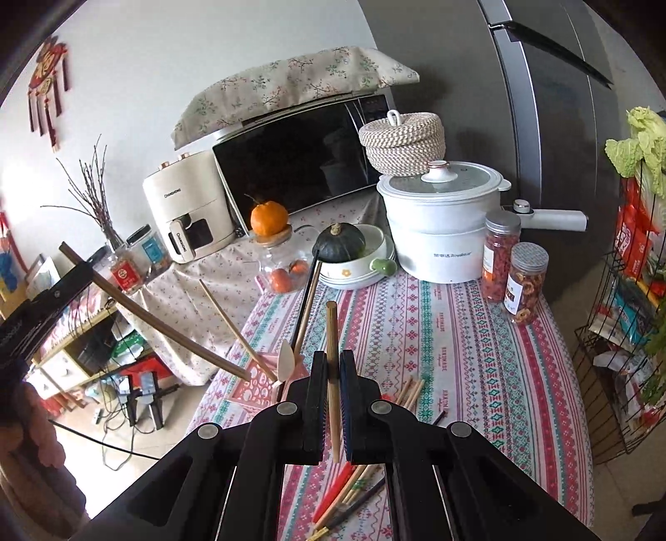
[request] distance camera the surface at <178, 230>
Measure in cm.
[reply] 54.2 cm
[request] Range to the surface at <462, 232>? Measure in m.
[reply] 0.349 m
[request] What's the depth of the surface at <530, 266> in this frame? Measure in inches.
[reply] 10.0 in
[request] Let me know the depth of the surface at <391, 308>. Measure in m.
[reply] 0.437 m
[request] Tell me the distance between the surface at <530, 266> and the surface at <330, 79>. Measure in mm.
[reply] 545 mm
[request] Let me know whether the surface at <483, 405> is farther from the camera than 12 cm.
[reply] Yes
